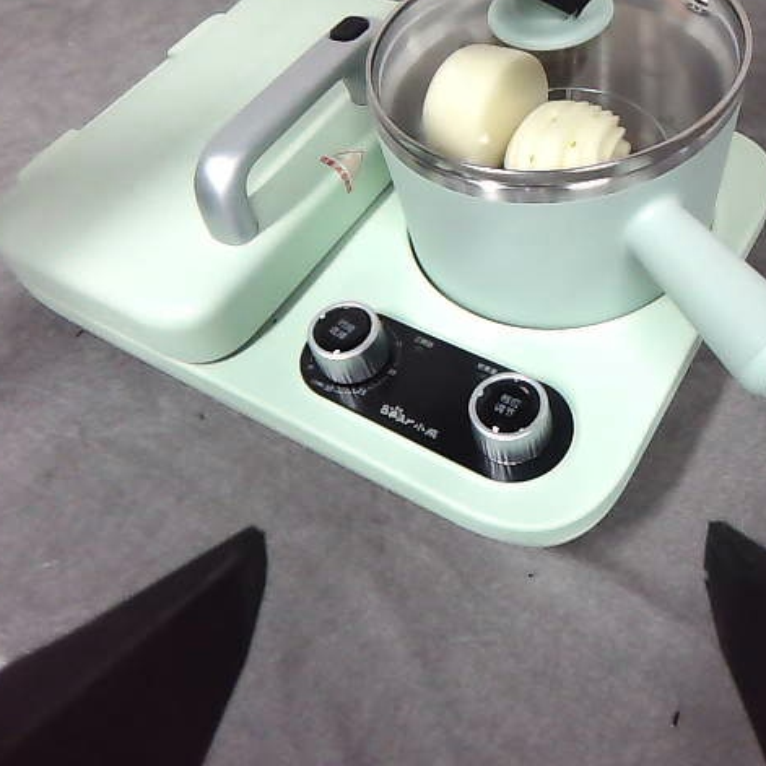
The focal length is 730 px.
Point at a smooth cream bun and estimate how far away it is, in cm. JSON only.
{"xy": [483, 104], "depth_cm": 32.1}
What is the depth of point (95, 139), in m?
0.40
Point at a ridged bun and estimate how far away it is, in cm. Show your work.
Location: (568, 135)
Opposite edges: (513, 134), (625, 134)
Size in pixels = 625 - 513 = 112 px
True size ≈ 4.8 cm
Depth = focal length × true size / size in pixels = 730 × 4.8 / 112 = 31.3 cm
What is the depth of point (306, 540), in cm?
35.1
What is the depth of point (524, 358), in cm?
32.9
